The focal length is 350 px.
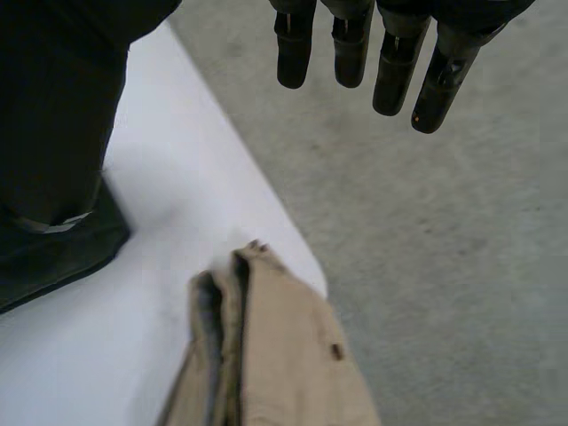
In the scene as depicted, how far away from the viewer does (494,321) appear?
673mm

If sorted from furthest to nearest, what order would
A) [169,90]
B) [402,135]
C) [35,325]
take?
[402,135]
[169,90]
[35,325]

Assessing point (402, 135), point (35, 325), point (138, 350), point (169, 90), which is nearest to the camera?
point (35, 325)

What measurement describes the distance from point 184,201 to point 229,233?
0.078m

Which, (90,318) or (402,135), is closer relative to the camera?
(90,318)

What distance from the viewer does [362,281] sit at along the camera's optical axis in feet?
2.253

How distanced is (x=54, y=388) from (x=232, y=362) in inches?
4.48

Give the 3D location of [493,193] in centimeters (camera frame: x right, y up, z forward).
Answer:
(35.6, 2.7, 58.0)

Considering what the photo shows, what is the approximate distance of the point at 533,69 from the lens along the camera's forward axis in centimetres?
50.2

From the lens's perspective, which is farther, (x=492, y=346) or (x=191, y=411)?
(x=492, y=346)

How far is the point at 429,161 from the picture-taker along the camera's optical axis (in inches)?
22.70

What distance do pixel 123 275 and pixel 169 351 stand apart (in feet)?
0.217

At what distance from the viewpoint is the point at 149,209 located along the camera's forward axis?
0.312 meters

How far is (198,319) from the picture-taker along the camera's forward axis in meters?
0.289

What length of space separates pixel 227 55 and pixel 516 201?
534 mm

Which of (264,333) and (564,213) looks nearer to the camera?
(264,333)

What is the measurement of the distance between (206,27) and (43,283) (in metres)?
0.486

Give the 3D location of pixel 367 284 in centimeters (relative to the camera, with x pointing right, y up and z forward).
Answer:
(17.1, -14.6, 68.6)

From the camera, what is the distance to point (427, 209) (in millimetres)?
608

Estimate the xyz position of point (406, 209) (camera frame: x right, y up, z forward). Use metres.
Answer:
(0.220, 0.000, 0.615)

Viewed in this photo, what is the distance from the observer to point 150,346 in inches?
9.75

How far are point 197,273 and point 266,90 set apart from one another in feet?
1.177

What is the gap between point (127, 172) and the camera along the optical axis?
0.309 m
